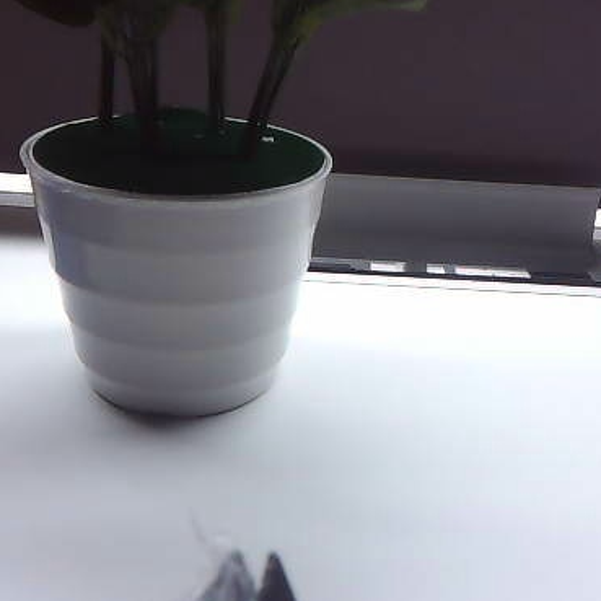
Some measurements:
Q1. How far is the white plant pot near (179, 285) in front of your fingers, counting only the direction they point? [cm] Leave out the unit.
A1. 24.1

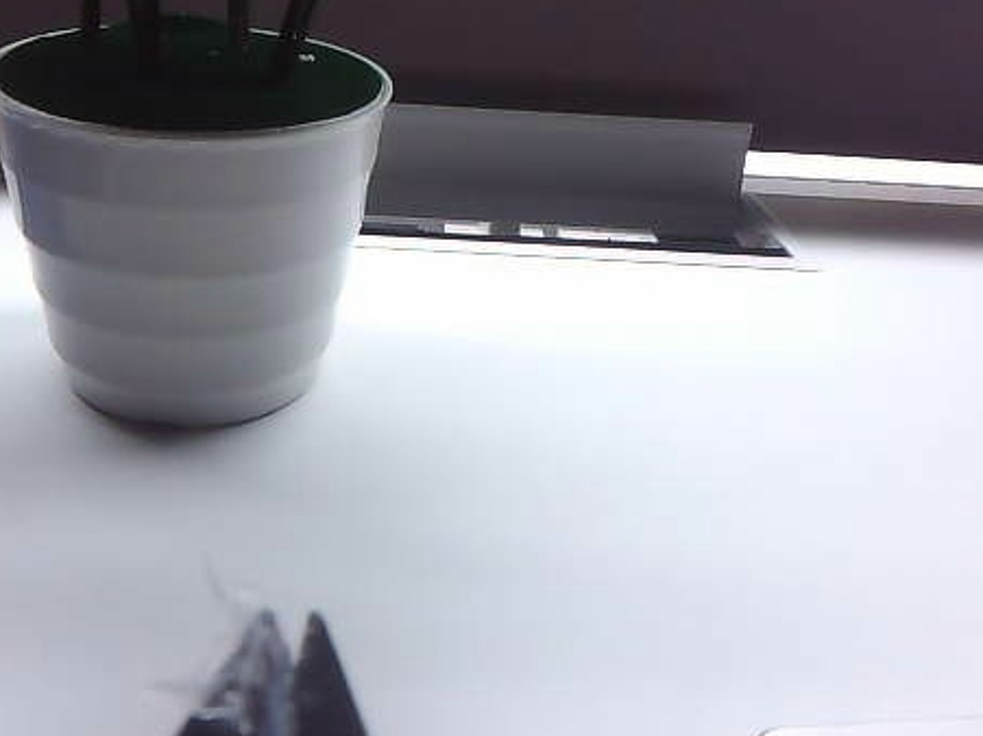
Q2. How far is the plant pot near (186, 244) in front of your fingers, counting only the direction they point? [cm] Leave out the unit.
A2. 24.2

